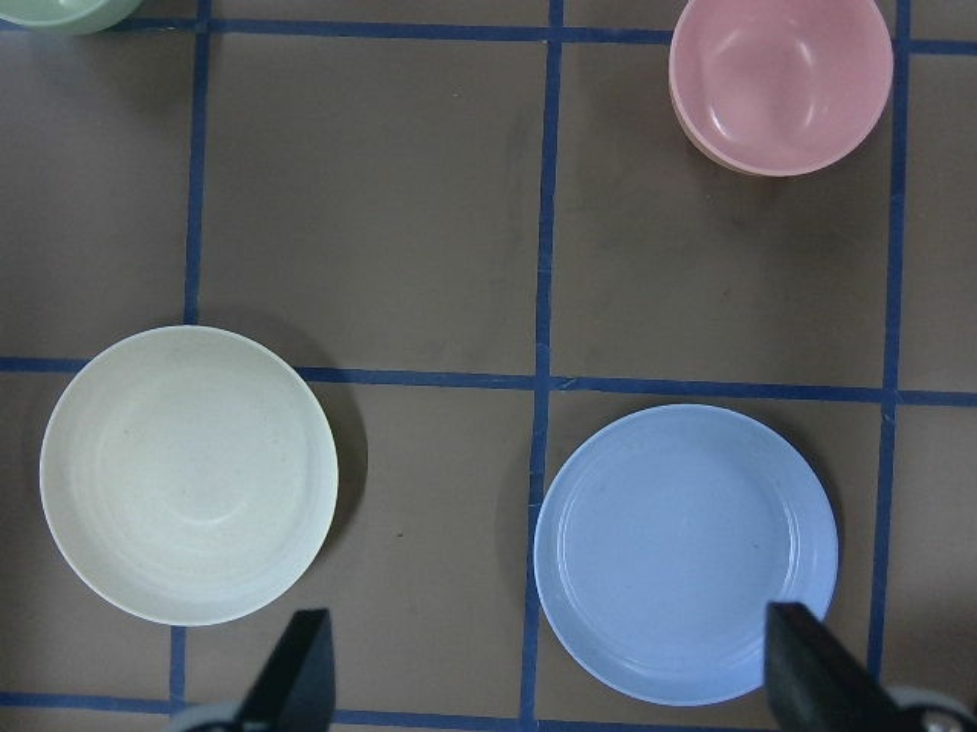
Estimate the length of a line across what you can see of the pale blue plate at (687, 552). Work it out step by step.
Physical size: about 20.3 cm
Edges: (580, 666), (784, 439)
Size in pixels = sqrt((784 - 580)^2 + (666 - 439)^2) = 305 px
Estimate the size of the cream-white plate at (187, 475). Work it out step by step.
Physical size: about 20.2 cm
Edges: (189, 325), (189, 626)
Size in pixels = 626 - 325 = 301 px
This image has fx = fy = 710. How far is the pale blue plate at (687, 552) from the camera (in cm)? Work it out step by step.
Depth = focal length * physical size / size in pixels = 710 * 20.3 / 305 = 47.3 cm
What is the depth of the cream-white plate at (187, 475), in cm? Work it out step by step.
Depth = focal length * physical size / size in pixels = 710 * 20.2 / 301 = 47.6 cm
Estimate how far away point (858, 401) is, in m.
0.491
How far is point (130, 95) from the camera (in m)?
0.497
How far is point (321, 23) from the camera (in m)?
0.495
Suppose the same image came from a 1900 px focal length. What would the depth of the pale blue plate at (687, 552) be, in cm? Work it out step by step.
Depth = focal length * physical size / size in pixels = 1900 * 20.3 / 305 = 126.5 cm
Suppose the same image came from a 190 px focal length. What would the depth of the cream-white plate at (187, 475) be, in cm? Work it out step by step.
Depth = focal length * physical size / size in pixels = 190 * 20.2 / 301 = 12.8 cm
